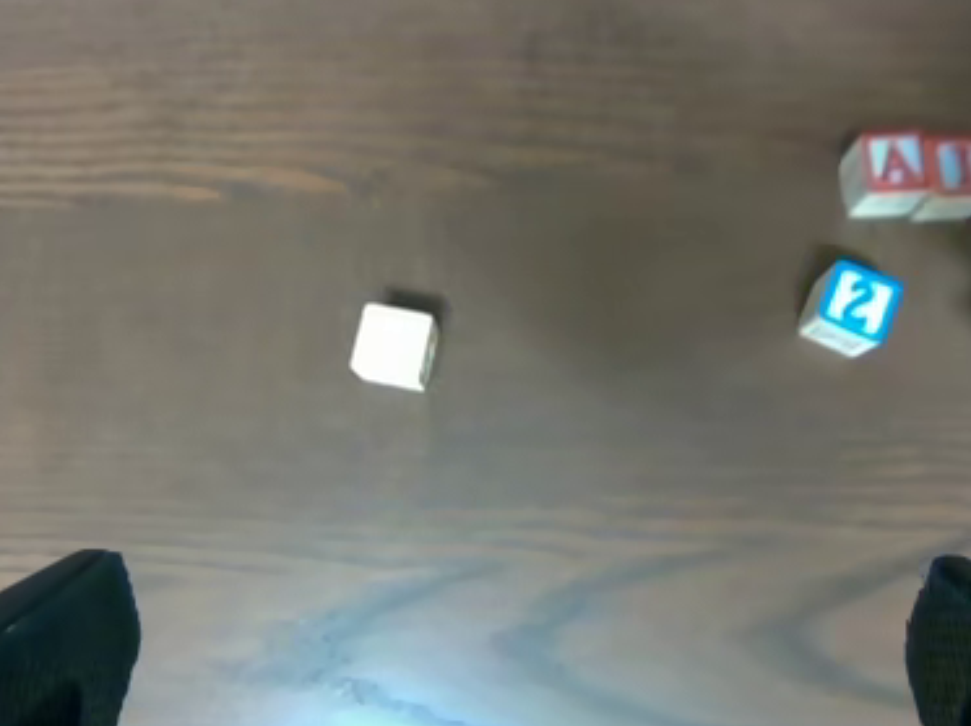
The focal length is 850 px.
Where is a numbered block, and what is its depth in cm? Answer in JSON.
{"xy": [394, 349], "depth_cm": 37.1}
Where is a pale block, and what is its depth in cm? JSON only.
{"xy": [961, 154], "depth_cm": 38.6}
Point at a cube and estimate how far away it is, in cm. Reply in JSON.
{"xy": [852, 305], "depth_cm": 36.9}
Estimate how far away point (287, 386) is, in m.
0.397
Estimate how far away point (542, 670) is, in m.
0.361
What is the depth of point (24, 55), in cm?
44.9
